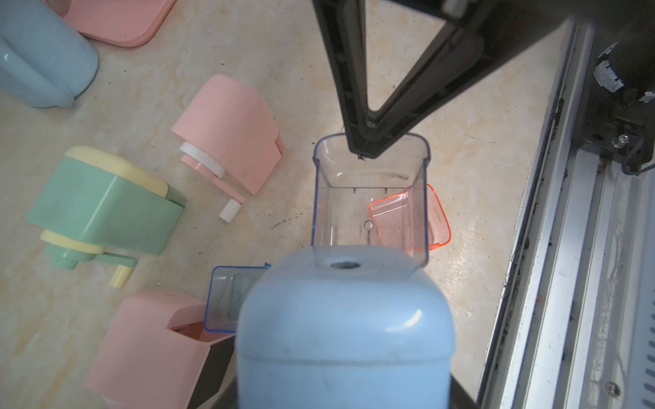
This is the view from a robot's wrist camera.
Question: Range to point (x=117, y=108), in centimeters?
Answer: I'd estimate 28.7 centimeters.

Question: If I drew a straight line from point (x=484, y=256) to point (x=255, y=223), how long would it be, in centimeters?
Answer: Around 22.0 centimeters.

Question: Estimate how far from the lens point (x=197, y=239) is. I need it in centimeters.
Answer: Its depth is about 23.1 centimeters.

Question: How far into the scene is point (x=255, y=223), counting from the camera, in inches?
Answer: Estimated at 9.1 inches.

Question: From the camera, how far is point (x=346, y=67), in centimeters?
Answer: Close to 7.6 centimeters.

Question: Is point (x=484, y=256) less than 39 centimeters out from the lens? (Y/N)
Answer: Y

